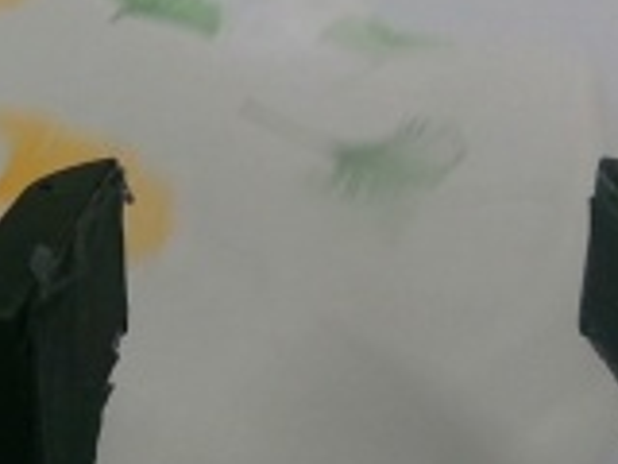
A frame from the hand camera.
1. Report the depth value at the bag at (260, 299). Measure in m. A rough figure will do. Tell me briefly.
Maybe 0.24 m.
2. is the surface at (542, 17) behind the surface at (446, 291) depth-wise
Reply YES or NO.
YES
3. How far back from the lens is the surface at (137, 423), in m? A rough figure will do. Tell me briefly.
Roughly 0.22 m.
